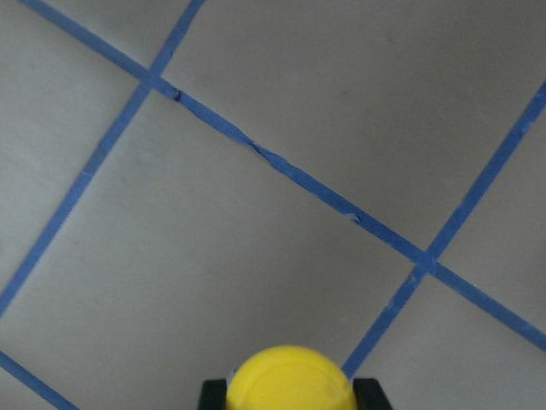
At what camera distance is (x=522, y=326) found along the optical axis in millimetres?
361

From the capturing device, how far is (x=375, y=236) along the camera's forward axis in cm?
36.8

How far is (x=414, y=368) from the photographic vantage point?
365mm

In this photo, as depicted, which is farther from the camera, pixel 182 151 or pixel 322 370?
pixel 182 151

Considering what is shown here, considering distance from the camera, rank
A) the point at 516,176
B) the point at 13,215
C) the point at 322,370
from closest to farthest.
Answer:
the point at 322,370 → the point at 516,176 → the point at 13,215

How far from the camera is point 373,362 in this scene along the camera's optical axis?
36.7 centimetres

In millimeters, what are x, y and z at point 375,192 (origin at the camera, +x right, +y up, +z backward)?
(73, 9, -369)

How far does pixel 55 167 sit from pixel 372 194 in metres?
0.236

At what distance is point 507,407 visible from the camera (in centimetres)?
36.0

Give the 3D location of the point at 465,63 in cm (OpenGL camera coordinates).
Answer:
(13.3, 9.7, -36.5)

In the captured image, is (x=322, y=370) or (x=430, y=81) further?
(x=430, y=81)

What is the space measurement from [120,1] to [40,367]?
28.3 cm

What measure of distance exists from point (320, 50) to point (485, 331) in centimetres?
22.9

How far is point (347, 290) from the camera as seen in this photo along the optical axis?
369mm

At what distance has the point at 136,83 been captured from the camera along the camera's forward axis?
15.02 inches

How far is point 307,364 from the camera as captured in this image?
14.9 cm

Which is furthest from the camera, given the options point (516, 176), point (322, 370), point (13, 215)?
point (13, 215)

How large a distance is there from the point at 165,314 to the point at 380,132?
204 mm

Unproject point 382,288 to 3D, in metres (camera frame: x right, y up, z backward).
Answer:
(0.078, -0.059, -0.367)

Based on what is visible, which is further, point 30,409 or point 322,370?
point 30,409

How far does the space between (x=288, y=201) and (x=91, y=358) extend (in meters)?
0.191

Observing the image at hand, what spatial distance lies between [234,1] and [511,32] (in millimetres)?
193

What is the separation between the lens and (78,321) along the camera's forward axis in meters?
0.382
